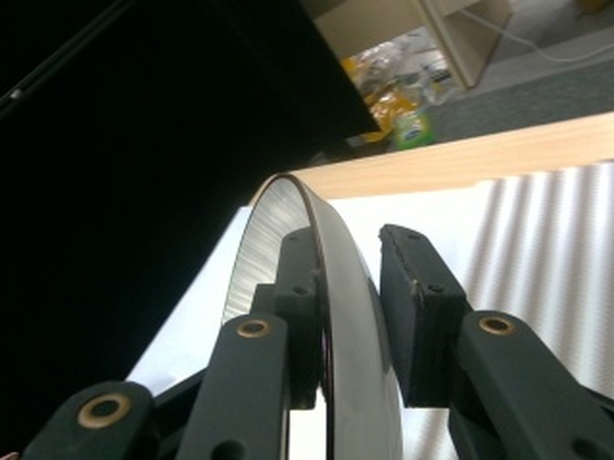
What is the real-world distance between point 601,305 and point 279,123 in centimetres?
135.2

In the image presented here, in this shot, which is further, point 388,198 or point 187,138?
point 187,138

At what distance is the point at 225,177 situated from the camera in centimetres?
140.1

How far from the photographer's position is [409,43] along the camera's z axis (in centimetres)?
216.0

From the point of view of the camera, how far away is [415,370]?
7.8 centimetres

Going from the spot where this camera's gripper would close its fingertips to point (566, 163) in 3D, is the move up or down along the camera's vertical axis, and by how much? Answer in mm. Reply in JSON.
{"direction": "up", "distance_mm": 61}

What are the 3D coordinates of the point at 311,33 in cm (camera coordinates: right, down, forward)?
(1.7, -69.4, 146.8)

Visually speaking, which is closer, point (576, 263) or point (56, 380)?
point (576, 263)

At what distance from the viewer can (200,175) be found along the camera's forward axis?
135.1cm

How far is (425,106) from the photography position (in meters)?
1.79

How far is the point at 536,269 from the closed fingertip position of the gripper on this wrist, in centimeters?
23.6

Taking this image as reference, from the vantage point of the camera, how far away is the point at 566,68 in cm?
137.8

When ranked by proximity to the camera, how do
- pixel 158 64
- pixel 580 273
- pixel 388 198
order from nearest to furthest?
pixel 580 273
pixel 388 198
pixel 158 64

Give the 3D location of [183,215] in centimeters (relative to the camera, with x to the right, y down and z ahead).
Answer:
(-39.1, -4.5, 132.6)

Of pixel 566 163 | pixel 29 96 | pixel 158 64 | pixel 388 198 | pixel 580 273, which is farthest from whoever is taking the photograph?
pixel 158 64

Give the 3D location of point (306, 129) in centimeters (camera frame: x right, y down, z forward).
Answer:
(-0.3, -38.0, 157.6)

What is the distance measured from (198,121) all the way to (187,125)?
4.1 cm

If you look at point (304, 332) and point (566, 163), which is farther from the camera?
point (566, 163)

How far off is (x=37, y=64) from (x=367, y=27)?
119.8 centimetres

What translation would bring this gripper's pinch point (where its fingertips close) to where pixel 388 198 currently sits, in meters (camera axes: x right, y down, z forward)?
(0.079, -0.041, 0.343)

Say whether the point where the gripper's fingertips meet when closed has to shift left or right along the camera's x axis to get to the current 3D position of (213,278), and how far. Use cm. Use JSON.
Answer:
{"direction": "left", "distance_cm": 14.4}

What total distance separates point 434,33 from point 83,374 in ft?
5.54

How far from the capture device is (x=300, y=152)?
1.57m

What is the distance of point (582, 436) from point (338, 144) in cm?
170.2

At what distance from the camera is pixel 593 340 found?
0.24 meters

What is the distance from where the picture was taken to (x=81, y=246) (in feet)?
3.83

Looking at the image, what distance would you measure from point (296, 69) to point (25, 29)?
0.80m
